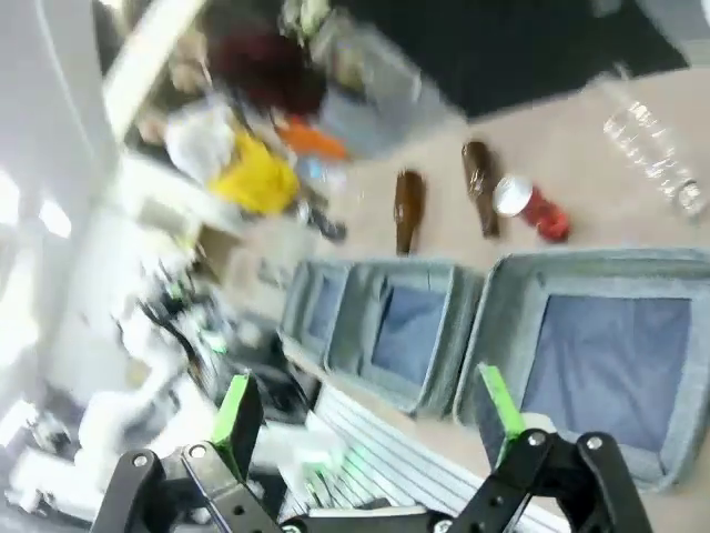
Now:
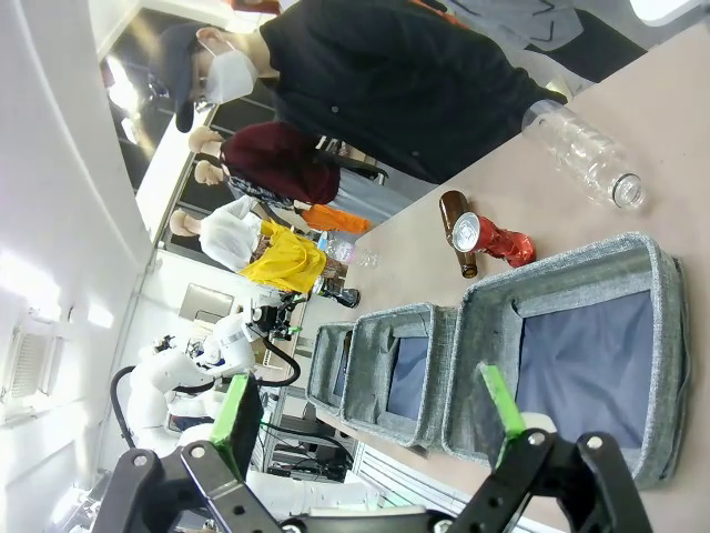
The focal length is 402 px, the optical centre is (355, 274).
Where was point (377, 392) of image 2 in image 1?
[363, 342]
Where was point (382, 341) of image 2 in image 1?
[374, 288]
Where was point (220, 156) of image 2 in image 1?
[204, 61]
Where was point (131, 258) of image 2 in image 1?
[93, 161]
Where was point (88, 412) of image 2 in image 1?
[38, 326]
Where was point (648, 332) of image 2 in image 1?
[681, 340]
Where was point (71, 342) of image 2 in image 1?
[26, 249]
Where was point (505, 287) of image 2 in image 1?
[541, 261]
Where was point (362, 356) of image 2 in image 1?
[352, 302]
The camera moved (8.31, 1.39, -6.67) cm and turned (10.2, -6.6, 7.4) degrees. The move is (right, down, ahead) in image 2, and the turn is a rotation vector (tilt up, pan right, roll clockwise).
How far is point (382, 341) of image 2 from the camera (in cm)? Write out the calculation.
In image 1: (374, 288)
Lens distortion: small
Without the rotation = (374, 288) rotated by (-10.2, 6.6, -7.4) degrees = (428, 356)
Disparity in x = 428 - 382 = 46 px
Pixels from centre = 428 - 355 = 73 px
Depth = (focal length · move right - pixels from centre · move ahead) / disparity = (402 · 8.31 - 73 · (-6.67)) / 46 = (3340.62 - (-486.91)) / 46 = 3827.53 / 46 = 83.2 cm
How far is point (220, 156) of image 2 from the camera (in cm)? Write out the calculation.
In image 1: (204, 61)
Lens distortion: too large to triangulate
Depth ≈ 206.2 cm
